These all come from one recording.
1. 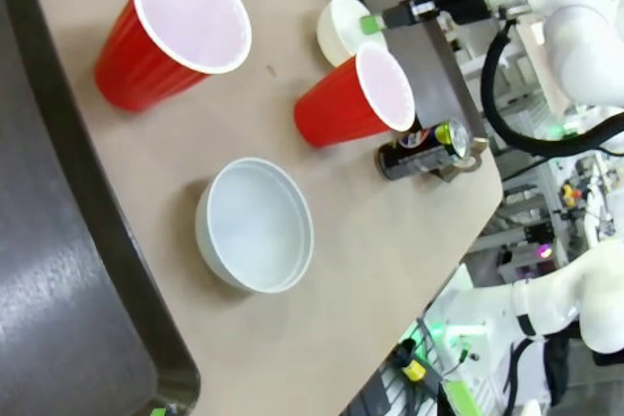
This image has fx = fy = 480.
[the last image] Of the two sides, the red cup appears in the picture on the left.
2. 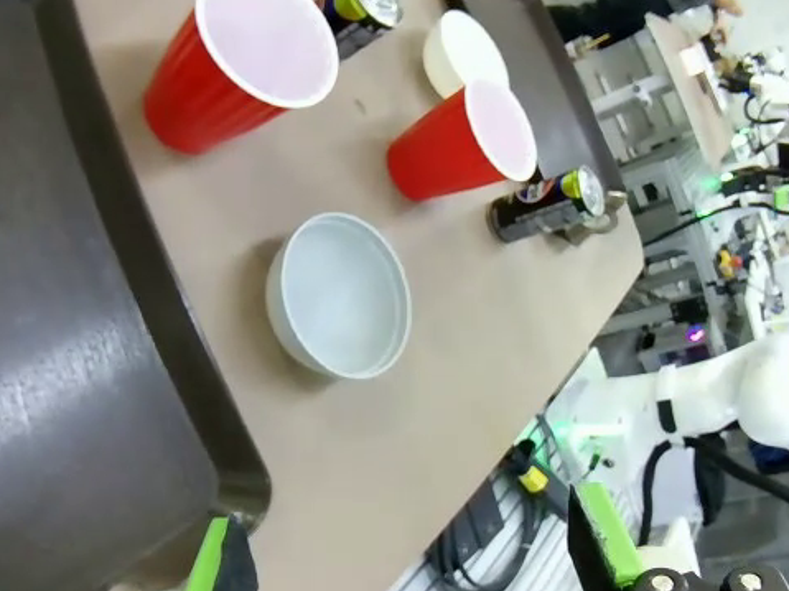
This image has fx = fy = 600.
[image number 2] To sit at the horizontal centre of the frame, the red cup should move right.
